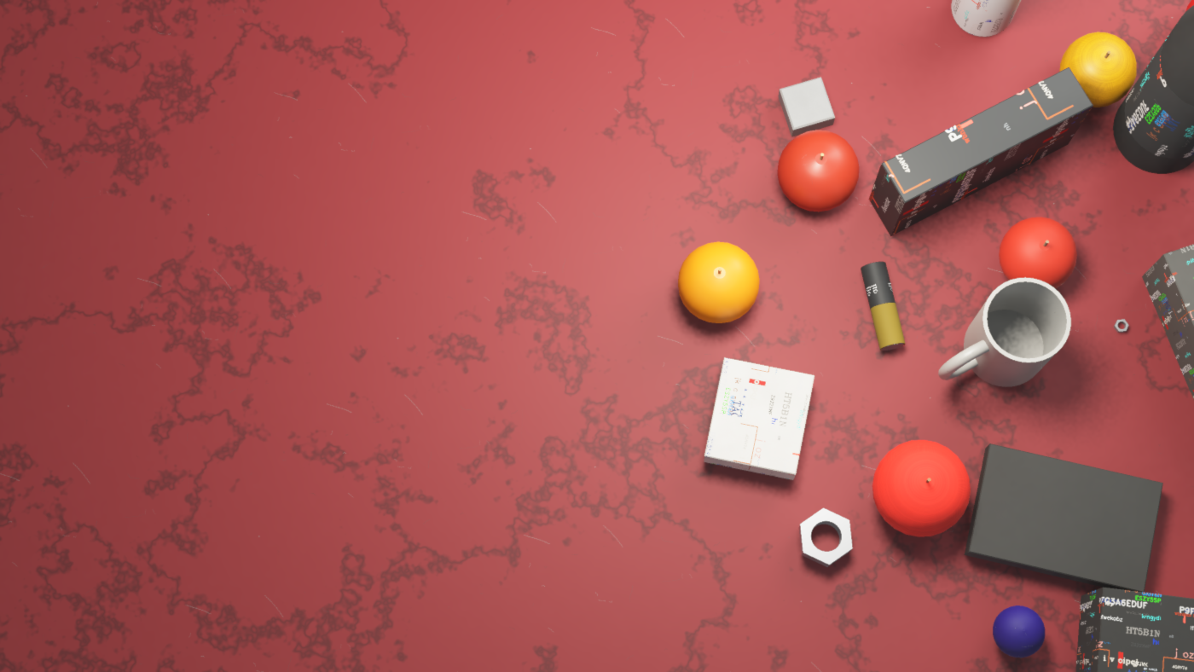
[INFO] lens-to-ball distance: 1.38 m.
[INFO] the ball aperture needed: 0.04 m.
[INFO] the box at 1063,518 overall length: 0.14 m.
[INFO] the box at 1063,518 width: 0.09 m.
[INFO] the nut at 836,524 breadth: 0.05 m.
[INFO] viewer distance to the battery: 1.46 m.
